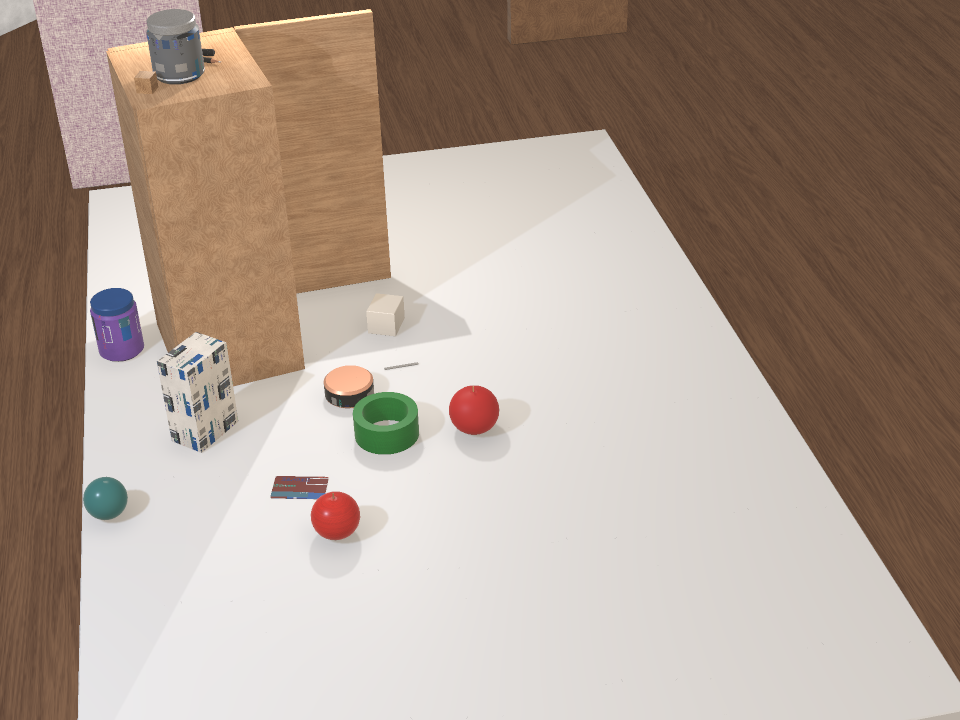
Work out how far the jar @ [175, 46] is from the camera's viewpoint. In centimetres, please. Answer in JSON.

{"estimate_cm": 219}

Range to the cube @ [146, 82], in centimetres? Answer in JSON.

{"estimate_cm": 219}

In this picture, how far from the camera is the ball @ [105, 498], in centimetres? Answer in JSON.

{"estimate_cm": 218}

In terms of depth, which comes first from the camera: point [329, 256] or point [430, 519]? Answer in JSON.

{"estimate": "point [430, 519]"}

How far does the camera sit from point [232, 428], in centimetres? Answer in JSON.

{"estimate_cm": 240}

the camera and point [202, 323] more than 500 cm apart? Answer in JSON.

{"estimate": false}

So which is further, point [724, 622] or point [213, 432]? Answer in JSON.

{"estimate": "point [213, 432]"}

